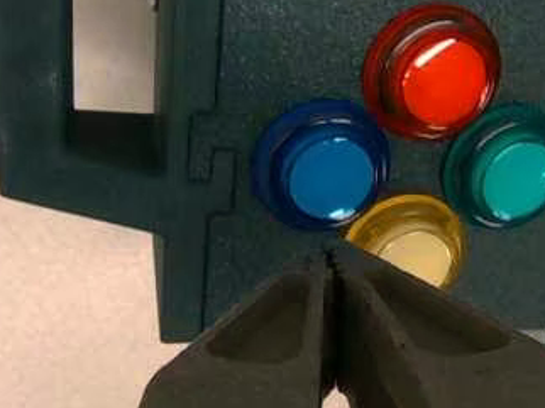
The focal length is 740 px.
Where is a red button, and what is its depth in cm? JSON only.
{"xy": [429, 68], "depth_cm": 16.2}
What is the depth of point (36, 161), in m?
0.160
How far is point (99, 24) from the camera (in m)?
0.235
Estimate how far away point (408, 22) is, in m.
0.163
